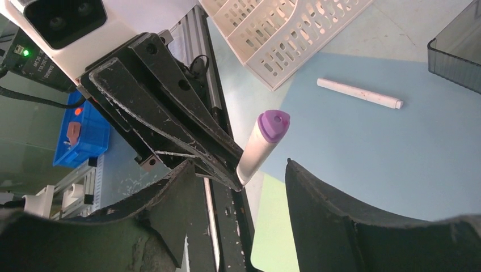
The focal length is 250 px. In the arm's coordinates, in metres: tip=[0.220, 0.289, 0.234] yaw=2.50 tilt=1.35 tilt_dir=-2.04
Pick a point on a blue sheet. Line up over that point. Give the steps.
Blue sheet: pixel (396, 156)
Spot straight below the gripper: (239, 163)
Error right in the picture ≈ 0.073 m
Error up in the picture ≈ 0.048 m
Picture right, in the arm's axes = (cos(yaw), sin(yaw)) = (cos(2.50), sin(2.50)) = (-0.801, 0.598)
Picture up, in the arm's axes = (-sin(yaw), cos(yaw)) = (-0.598, -0.801)
Move = error right * picture right + error up * picture up = 0.073 * (-0.801, 0.598) + 0.048 * (-0.598, -0.801) = (-0.087, 0.005) m
Target = tip + move = (0.220, 0.289) + (-0.087, 0.005) = (0.133, 0.294) m
Distance to move = sqrt((-0.087)^2 + 0.005^2) = 0.087 m
Lined up before moving (within 0.02 m)? 0.087 >= 0.02, so no
